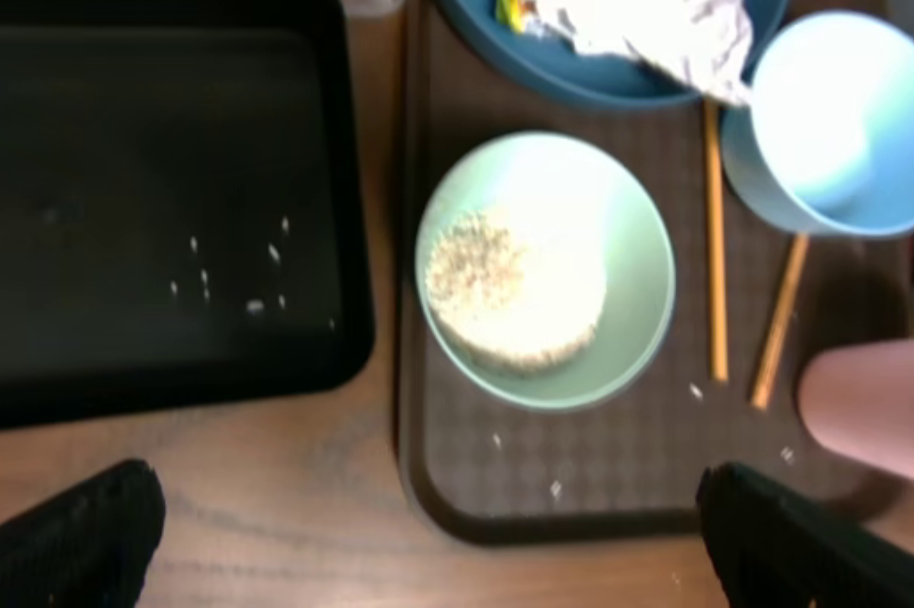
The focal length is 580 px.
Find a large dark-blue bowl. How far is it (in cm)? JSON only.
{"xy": [569, 86], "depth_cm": 26.4}
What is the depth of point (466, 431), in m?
0.28
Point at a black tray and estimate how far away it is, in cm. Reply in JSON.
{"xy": [107, 111], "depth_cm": 26.2}
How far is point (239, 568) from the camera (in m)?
0.26
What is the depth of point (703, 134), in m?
0.33
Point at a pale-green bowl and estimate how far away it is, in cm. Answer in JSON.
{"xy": [541, 173], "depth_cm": 28.0}
